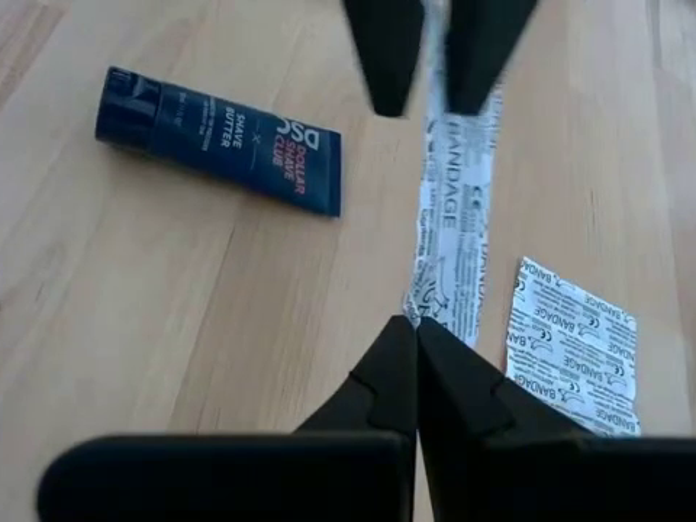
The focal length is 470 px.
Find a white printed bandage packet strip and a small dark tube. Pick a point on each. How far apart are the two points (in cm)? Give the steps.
White printed bandage packet strip: at (572, 334), depth ≈ 26.1 cm
Small dark tube: at (260, 150), depth ≈ 19.8 cm
Gap in the image plane ≈ 18.1 cm
Depth gap = 26.1 - 19.8 = 6.3 cm
Total distance = sqrt(gap in the image plane^2 + depth gap^2) = sqrt(18.1^2 + 6.3^2) = 19.2 cm
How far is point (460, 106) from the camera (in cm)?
10.9
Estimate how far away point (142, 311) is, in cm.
17.5
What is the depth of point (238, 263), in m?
0.196
